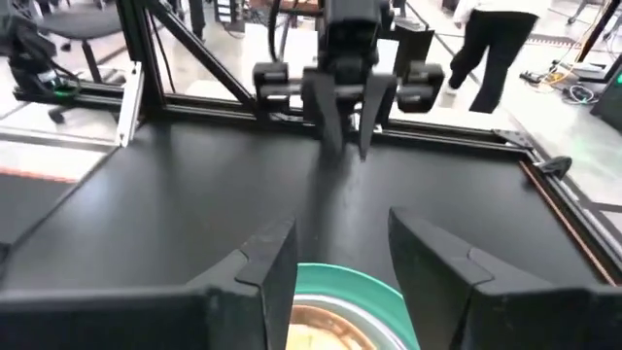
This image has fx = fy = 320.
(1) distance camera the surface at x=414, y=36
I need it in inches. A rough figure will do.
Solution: 98 in
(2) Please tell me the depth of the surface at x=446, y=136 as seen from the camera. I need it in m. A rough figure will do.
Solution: 0.64 m
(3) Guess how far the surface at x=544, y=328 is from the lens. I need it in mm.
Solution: 43 mm
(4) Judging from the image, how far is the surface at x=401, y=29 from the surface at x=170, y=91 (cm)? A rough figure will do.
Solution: 231 cm
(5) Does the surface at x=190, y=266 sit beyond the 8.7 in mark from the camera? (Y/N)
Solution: Y
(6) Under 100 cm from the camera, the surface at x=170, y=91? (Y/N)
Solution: Y
